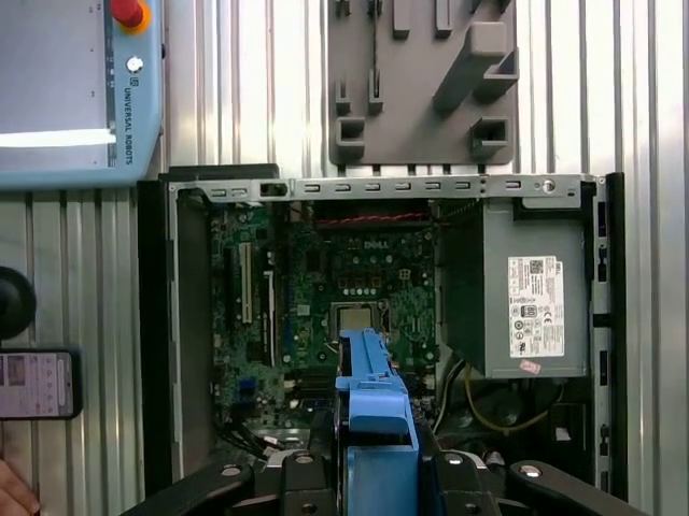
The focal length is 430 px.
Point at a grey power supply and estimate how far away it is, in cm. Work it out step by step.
Position in the image: (528, 291)
Edge pixels: (513, 204), (516, 377)
Apparent size = sqrt((516 - 513)**2 + (377 - 204)**2) = 173 px
Actual size ~ 13.3 cm
Distance from the camera = focal length * actual size / apparent size = 430 * 13.3 / 173 = 33.1 cm
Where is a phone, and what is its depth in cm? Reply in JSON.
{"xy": [37, 383], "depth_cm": 47.0}
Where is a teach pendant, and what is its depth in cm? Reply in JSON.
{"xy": [65, 98], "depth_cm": 44.8}
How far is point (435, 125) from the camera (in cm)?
47.4
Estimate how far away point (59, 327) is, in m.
0.482
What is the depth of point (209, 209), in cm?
46.1
